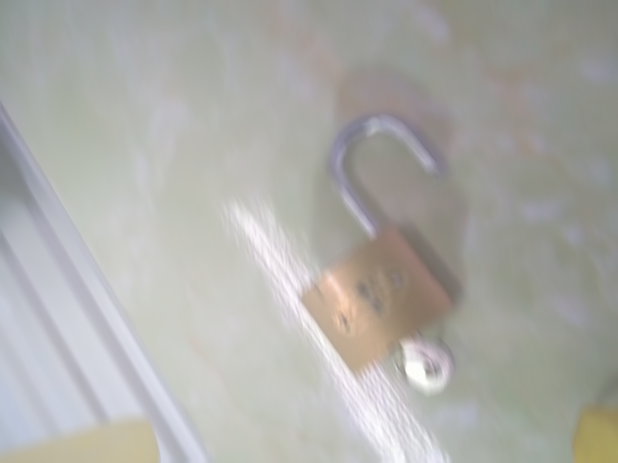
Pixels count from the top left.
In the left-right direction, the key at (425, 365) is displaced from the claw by 2.5 centimetres to the right.
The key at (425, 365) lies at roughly 16.9 centimetres from the camera.
